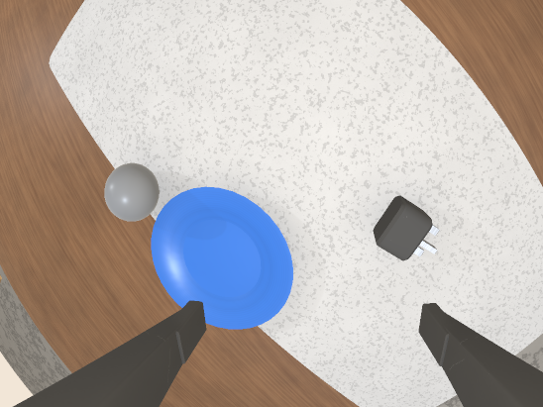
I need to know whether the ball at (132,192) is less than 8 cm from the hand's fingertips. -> no
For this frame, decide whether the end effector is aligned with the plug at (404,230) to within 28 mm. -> no
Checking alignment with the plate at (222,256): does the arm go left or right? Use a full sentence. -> Compared with the jaws, the plate at (222,256) is off to the left.
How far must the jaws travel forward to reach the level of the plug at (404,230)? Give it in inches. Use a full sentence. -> Only counting the approach direction, the plug at (404,230) is forward of the fingertip plane by 3.5 in.
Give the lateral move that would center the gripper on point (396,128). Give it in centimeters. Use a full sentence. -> The left/right gap between the gripper fingers and point (396,128) measures 6.6 cm right.
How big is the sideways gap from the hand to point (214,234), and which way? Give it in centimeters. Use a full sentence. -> In the left-right direction, point (214,234) is displaced from the claw by 8.9 cm left.
